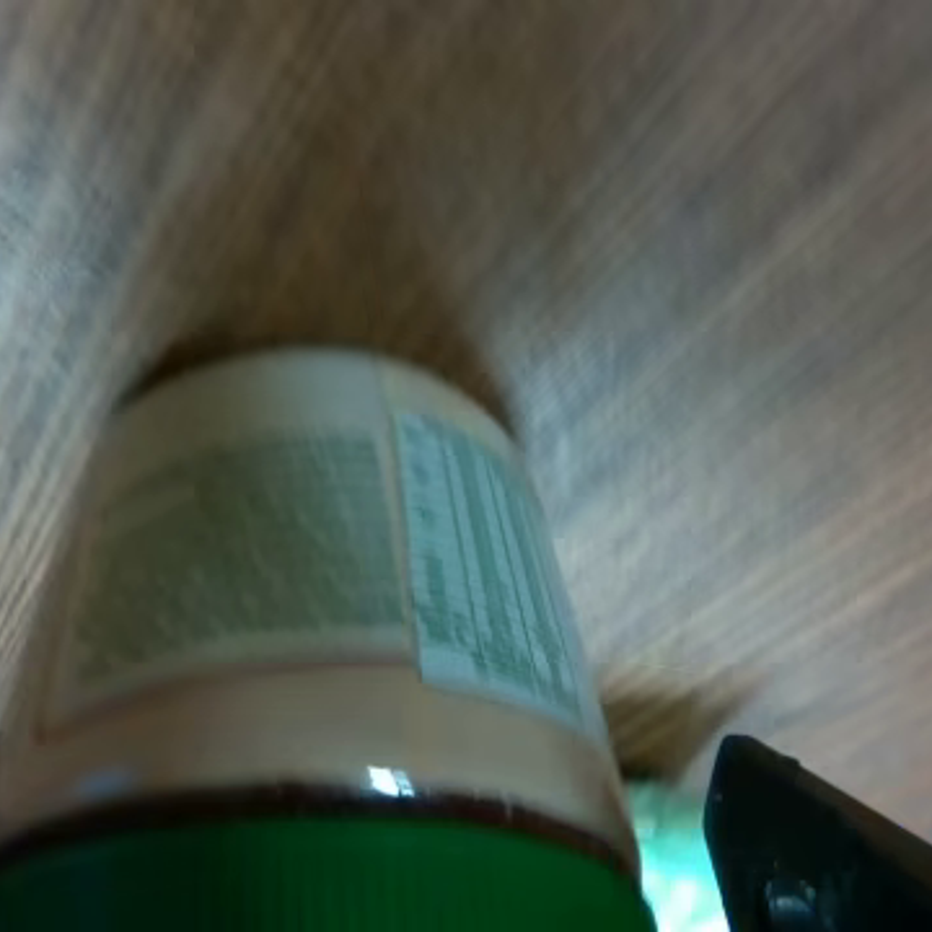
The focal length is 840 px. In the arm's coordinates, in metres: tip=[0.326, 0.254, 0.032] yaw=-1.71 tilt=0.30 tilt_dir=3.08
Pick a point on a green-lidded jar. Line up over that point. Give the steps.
Green-lidded jar: at (304, 754)
Going straight down, the gripper lands at: (345, 496)
Offset right in the picture ≈ -0.003 m
Offset up in the picture ≈ 0.032 m (measured in the arm's xy plane; from this camera angle, the point appears below the landing spot)
Picture right, in the arm's axes = (cos(yaw), sin(yaw)) = (cos(-1.71), sin(-1.71)) = (-0.139, -0.990)
Picture up, in the arm's axes = (-sin(yaw), cos(yaw)) = (0.990, -0.139)
Move = offset right × picture right + offset up × picture up = -0.003 × (-0.139, -0.990) + 0.032 × (0.990, -0.139) = (0.032, -0.001) m
New position = tip + move = (0.326, 0.254) + (0.032, -0.001) = (0.358, 0.253) m
Distance to move = √(0.032² + (-0.001)²) = 0.032 m
Lined up before the move (within 0.02 m)? 0.032 ≥ 0.02, so no
